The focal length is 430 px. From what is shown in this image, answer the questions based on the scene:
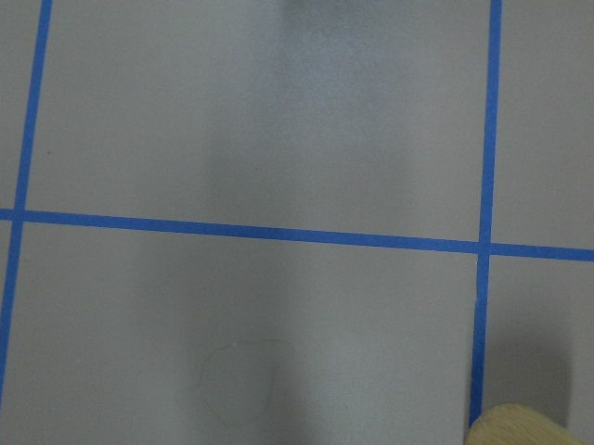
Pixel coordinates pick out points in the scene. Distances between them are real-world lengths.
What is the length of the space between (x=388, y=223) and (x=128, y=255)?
0.223m

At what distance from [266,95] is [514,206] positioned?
0.758ft

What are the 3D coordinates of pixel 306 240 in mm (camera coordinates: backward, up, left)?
(-363, -17, -7)

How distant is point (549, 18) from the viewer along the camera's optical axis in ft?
1.216

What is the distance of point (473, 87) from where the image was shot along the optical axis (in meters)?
0.368

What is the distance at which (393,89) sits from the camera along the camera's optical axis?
370 mm

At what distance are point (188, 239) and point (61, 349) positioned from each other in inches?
5.57

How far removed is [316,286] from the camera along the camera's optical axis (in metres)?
0.361

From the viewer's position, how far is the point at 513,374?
35.2cm

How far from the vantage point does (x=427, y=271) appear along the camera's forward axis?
0.359 metres

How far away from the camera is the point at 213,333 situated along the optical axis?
36.0cm

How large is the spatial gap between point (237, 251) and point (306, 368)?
113mm

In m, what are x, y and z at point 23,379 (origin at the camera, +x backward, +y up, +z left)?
(-0.361, -0.134, 0.232)

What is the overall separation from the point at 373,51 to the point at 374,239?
16.4 cm

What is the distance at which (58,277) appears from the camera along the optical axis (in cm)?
36.6

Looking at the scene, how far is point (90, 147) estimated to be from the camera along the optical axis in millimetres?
373

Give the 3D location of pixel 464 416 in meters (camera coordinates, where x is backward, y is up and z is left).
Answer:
(-0.351, -0.160, -0.136)

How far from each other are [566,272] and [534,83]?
16.2 cm
